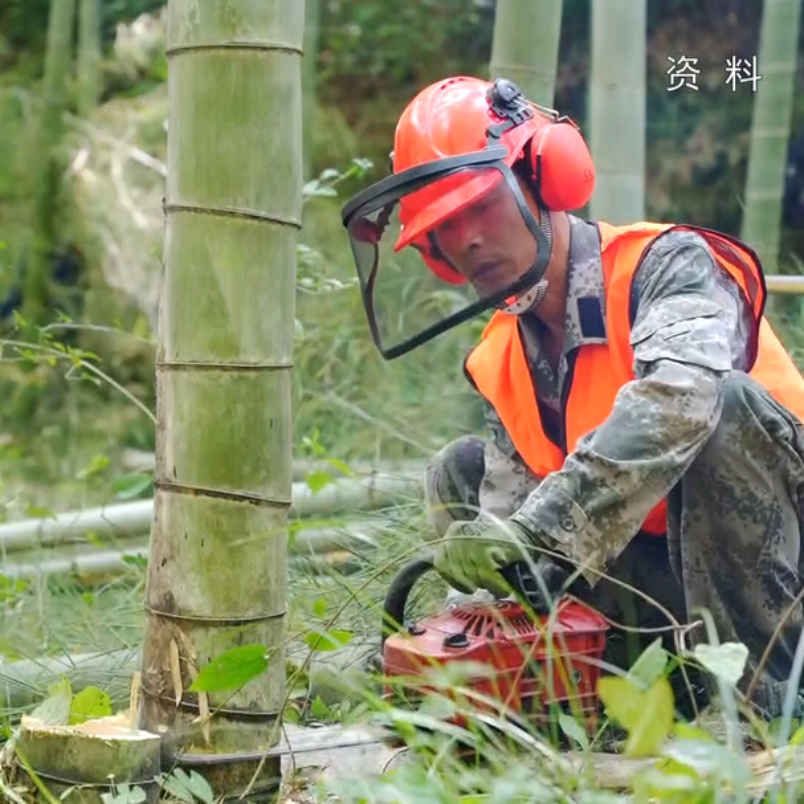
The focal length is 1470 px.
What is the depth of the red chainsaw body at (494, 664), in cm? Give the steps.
Edge pixels: (381, 656), (606, 646)
Real size ≈ 35.5 cm
Size in the image = √((606 − 381)² + (656 − 646)²) = 225 px
Depth = focal length × real size ÷ size in the image = 1470 × 35.5 ÷ 225 = 231.9 cm
